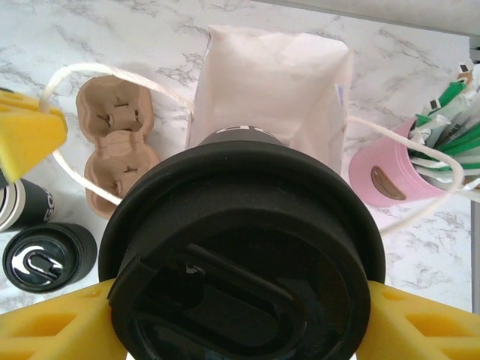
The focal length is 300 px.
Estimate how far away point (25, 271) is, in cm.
35.8
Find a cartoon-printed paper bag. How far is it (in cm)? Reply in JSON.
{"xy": [270, 82], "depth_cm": 27.4}
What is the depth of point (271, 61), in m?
0.25
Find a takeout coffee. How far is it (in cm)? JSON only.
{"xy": [240, 262], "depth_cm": 7.4}
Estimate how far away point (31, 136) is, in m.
0.15
